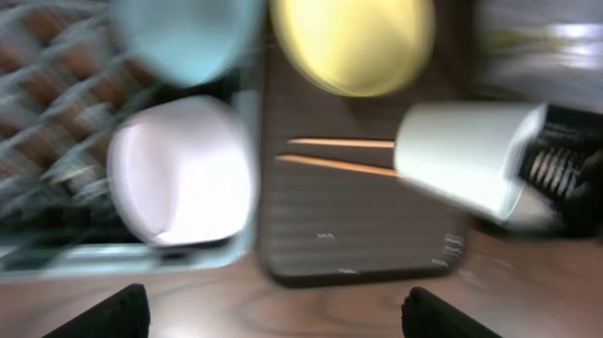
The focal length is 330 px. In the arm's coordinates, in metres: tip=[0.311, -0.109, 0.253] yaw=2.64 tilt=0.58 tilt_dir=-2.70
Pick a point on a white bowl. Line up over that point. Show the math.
White bowl: at (183, 163)
Going straight down, the gripper lands at: (199, 232)
Error right in the picture: about -0.013 m
Error up in the picture: about 0.047 m
Picture right, in the arm's axes = (cos(yaw), sin(yaw)) = (cos(2.64), sin(2.64)) = (-0.877, 0.481)
Picture up, in the arm's axes = (-sin(yaw), cos(yaw)) = (-0.481, -0.877)
Move = error right * picture right + error up * picture up = -0.013 * (-0.877, 0.481) + 0.047 * (-0.481, -0.877) = (-0.011, -0.047) m
New position = tip + move = (0.311, -0.109) + (-0.011, -0.047) = (0.300, -0.156) m
Distance to move = sqrt((-0.011)^2 + (-0.047)^2) = 0.048 m
Lined up to begin with (within 0.02 m)? 0.048 >= 0.02, so no
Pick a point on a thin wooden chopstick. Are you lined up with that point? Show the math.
Thin wooden chopstick: at (334, 164)
Going straight down, the gripper lands at: (199, 232)
Error right in the picture: about 0.168 m
Error up in the picture: about 0.060 m
Picture right, in the arm's axes = (cos(yaw), sin(yaw)) = (cos(2.64), sin(2.64)) = (-0.877, 0.481)
Picture up, in the arm's axes = (-sin(yaw), cos(yaw)) = (-0.481, -0.877)
Move = error right * picture right + error up * picture up = 0.168 * (-0.877, 0.481) + 0.060 * (-0.481, -0.877) = (-0.176, 0.028) m
New position = tip + move = (0.311, -0.109) + (-0.176, 0.028) = (0.135, -0.081) m
Distance to move = sqrt((-0.176)^2 + 0.028^2) = 0.178 m
Lined up (within 0.02 m)? 0.178 >= 0.02, so no
